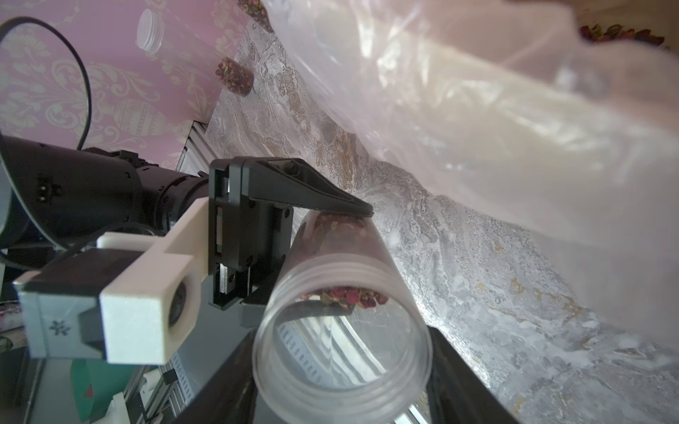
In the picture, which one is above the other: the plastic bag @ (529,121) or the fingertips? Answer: The plastic bag @ (529,121).
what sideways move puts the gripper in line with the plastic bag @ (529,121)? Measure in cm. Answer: 3.4 centimeters right.
